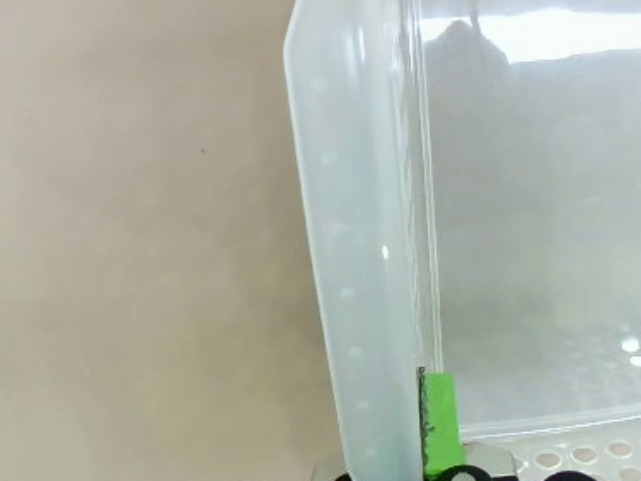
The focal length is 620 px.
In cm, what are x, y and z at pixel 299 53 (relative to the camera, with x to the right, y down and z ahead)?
(-0.3, -2.3, 7.4)

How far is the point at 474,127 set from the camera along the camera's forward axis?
0.16 meters

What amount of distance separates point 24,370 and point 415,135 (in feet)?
0.48

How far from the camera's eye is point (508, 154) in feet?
0.54

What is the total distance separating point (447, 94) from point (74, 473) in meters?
0.18

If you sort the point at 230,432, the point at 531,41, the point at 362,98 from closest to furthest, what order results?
the point at 362,98
the point at 531,41
the point at 230,432

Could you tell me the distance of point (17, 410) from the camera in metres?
0.19

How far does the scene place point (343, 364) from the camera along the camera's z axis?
0.09m

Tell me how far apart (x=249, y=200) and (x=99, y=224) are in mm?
44

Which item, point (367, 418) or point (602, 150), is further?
point (602, 150)

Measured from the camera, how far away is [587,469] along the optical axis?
178 millimetres

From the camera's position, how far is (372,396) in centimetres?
8.9

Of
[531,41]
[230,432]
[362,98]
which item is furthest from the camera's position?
[230,432]

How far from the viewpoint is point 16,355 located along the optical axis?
185 mm

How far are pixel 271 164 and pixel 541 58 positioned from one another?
0.08 meters

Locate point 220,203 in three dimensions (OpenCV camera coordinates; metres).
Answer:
(-0.027, -0.010, 0.168)

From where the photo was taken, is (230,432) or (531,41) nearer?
(531,41)

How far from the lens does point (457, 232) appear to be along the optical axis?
173 mm

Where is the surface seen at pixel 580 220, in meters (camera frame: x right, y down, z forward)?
(0.074, -0.005, 0.166)

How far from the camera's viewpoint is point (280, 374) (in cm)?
18.9

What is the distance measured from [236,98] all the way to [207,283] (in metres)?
0.05

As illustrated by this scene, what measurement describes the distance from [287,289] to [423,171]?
0.169ft

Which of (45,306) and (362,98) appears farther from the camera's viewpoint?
(45,306)
